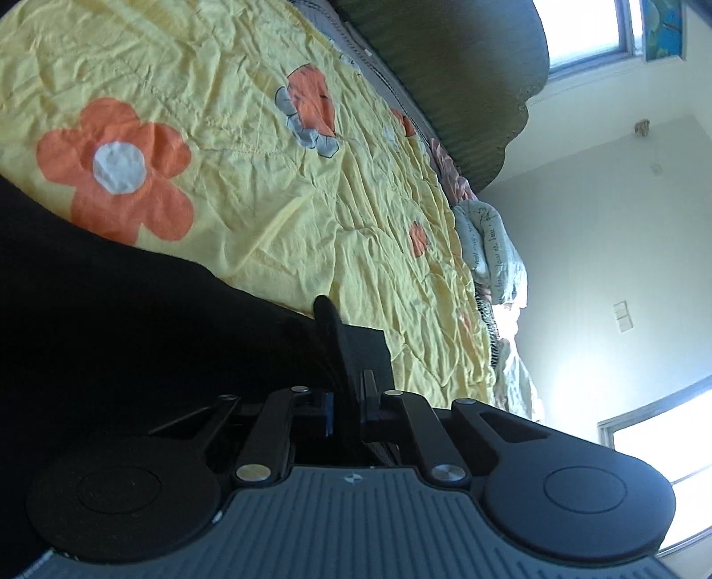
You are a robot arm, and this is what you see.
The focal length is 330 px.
[request] So which is further, the spot at x=525, y=232 or the spot at x=215, y=445?
[reply] The spot at x=525, y=232
[request] So which is further, the spot at x=184, y=287 or the spot at x=590, y=405?
[reply] The spot at x=590, y=405
[request] So which is further, the spot at x=167, y=324 or the spot at x=512, y=281?
[reply] The spot at x=512, y=281
[request] Camera-to-spot at x=324, y=139 range?
[reply] 32.6 cm
